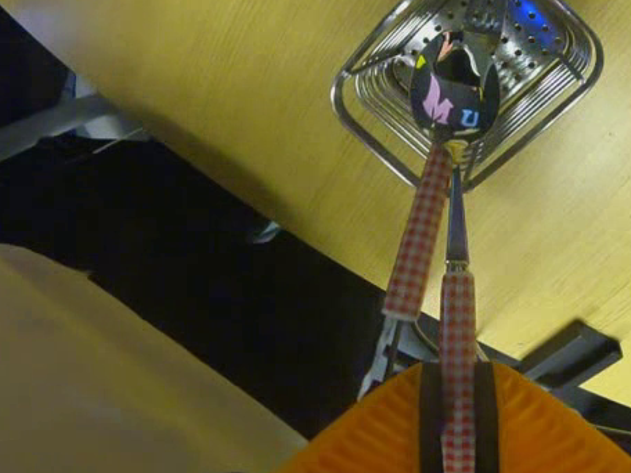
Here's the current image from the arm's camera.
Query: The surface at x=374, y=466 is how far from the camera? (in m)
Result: roughly 0.09 m
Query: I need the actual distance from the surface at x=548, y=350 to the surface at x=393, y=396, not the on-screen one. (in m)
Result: roughly 0.26 m
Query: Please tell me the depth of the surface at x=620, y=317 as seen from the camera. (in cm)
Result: roughly 28 cm
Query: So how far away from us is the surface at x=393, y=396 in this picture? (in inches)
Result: roughly 5 in
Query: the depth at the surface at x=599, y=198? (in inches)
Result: roughly 10 in
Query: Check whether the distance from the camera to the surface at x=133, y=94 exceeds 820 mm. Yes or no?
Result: no
